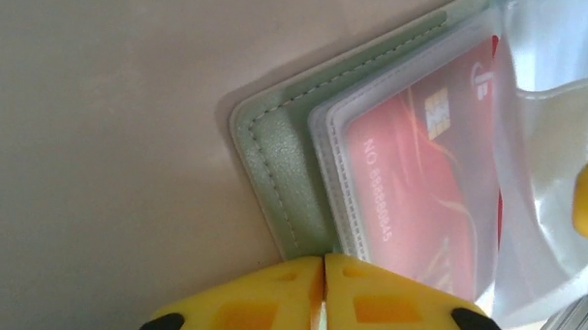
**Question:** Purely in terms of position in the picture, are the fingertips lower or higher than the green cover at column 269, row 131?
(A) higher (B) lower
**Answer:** (B) lower

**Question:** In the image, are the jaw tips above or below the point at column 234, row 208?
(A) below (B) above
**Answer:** (A) below

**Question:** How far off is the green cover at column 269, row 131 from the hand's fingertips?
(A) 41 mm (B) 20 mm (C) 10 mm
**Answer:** (A) 41 mm

